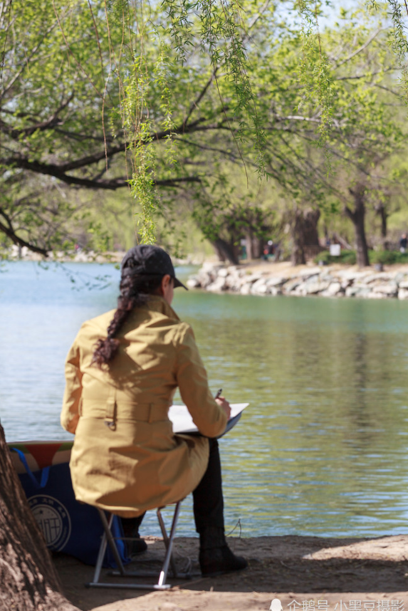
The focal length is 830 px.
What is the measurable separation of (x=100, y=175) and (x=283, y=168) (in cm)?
259

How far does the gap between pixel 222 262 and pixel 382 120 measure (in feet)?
127

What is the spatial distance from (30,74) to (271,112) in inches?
125

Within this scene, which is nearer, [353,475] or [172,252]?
[353,475]

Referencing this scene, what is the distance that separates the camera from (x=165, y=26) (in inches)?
430

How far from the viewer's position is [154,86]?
10.4 meters

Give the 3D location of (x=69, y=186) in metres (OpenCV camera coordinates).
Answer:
(-2.09, -1.85, 12.90)

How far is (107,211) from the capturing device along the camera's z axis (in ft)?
52.4

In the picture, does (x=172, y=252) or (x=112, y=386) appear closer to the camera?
(x=112, y=386)

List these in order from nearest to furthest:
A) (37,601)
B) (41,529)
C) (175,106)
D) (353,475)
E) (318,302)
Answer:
(37,601) → (41,529) → (353,475) → (175,106) → (318,302)

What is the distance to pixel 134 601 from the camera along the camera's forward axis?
3512mm

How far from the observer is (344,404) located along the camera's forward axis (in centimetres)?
1215

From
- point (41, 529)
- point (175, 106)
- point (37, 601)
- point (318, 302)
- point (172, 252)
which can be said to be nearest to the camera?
point (37, 601)

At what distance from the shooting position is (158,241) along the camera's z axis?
14.3 meters

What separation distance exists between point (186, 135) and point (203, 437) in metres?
7.74

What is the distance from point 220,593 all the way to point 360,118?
8838 mm

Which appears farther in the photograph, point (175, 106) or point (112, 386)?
point (175, 106)

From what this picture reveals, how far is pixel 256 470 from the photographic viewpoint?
820cm

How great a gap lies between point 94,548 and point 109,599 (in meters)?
0.50

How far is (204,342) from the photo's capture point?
65.9ft

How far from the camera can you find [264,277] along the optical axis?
143ft

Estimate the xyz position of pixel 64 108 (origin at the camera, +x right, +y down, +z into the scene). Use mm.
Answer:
(-1883, -2672, 11270)

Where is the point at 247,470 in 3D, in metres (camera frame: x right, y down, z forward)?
(0.43, 1.64, 8.24)
